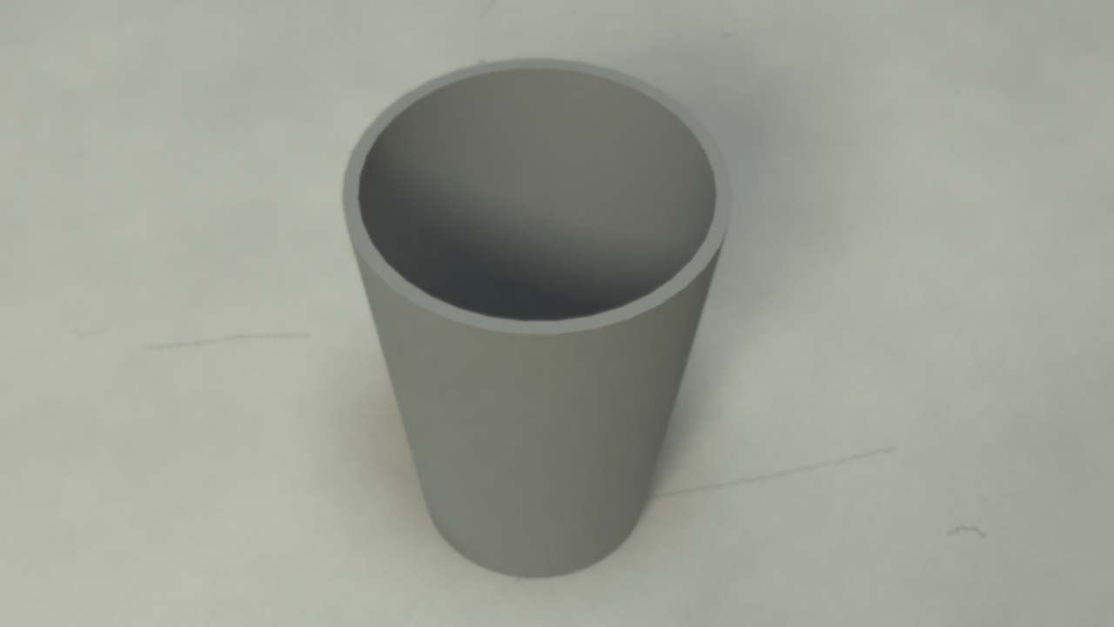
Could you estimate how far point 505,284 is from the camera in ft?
1.250

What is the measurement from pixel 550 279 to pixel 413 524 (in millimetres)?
63

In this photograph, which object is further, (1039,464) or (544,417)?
(1039,464)

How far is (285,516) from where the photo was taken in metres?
0.387

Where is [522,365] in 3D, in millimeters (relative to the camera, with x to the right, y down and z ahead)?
(-6, 9, 306)

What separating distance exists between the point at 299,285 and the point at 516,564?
0.103 meters

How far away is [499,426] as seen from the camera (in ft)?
1.065

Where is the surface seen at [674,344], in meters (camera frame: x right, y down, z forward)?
(0.022, 0.006, 0.321)

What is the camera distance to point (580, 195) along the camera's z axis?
0.363 m

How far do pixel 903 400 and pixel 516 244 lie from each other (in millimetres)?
106

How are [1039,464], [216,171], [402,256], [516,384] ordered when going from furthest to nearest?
[216,171] > [1039,464] > [402,256] > [516,384]

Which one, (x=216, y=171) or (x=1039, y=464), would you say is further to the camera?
(x=216, y=171)

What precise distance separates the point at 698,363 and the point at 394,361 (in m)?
0.109

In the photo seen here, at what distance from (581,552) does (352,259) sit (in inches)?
4.37

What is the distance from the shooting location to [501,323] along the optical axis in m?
0.299

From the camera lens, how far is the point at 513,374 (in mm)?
309

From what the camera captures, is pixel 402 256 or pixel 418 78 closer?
pixel 402 256

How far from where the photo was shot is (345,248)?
442mm

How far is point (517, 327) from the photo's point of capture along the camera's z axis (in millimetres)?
298

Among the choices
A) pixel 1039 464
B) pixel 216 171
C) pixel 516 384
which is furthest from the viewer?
pixel 216 171

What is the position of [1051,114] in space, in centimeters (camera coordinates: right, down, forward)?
(13.8, -5.6, 47.9)

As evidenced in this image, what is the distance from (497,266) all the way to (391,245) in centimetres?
3.7

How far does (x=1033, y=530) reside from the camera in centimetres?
38.7
